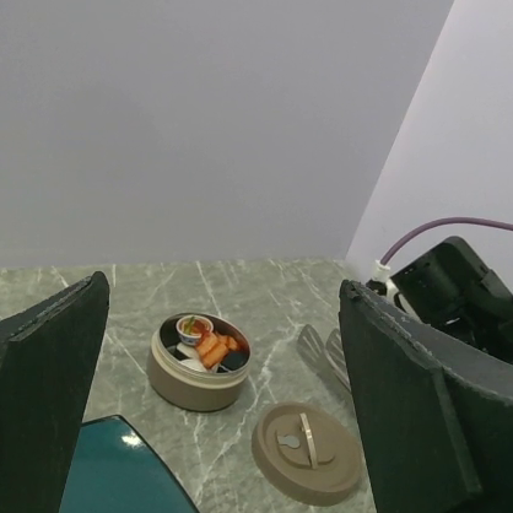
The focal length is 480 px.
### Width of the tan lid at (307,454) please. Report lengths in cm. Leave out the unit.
11.4

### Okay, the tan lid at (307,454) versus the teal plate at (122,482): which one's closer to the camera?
teal plate

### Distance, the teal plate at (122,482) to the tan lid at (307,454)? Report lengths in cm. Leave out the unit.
19.0

